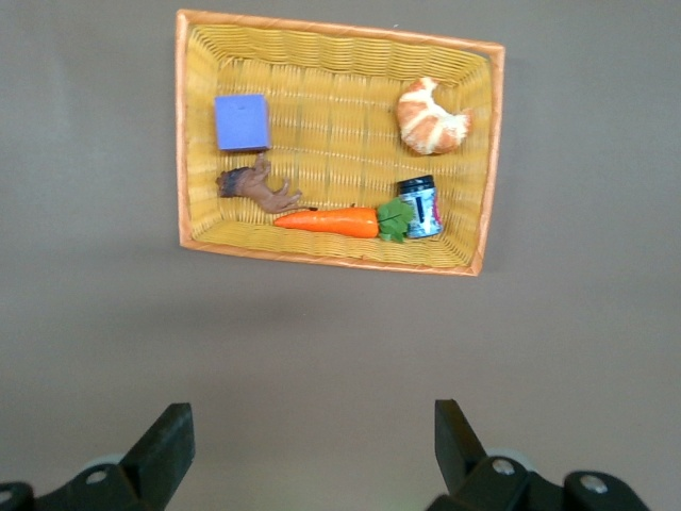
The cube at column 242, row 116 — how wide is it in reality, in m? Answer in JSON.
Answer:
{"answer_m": 0.063}
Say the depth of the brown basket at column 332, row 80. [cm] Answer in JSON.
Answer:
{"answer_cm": 55.3}
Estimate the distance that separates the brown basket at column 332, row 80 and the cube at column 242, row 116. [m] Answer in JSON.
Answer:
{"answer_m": 0.138}
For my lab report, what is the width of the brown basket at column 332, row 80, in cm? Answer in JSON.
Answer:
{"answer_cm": 39.5}
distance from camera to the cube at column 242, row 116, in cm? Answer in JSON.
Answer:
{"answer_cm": 50.0}
